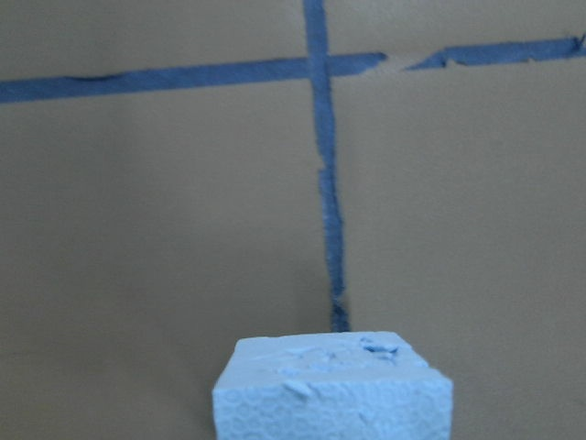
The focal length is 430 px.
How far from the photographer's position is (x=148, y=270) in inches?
7.52

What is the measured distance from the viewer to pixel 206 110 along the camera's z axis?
0.641 ft

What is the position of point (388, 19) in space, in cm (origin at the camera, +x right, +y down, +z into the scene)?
(4.5, -9.6, 20.2)

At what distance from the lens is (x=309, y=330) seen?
194 millimetres

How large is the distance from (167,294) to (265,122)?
0.090 metres

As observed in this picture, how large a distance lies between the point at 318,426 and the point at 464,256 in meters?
0.120

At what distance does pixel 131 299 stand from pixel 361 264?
0.105m

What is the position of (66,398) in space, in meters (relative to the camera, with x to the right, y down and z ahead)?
(-0.100, 0.077, 0.186)

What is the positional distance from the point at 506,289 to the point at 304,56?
145mm

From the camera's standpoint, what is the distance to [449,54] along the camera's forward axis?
20.3 centimetres

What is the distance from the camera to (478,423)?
7.75 inches

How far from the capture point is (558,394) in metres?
0.200

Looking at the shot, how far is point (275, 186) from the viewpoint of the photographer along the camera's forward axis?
0.196 metres

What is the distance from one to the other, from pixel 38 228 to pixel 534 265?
0.750ft

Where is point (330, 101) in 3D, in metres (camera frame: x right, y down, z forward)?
(0.017, -0.056, 0.199)

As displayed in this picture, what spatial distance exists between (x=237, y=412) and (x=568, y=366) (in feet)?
0.560

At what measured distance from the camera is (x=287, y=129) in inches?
7.76

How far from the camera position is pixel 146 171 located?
19.3cm
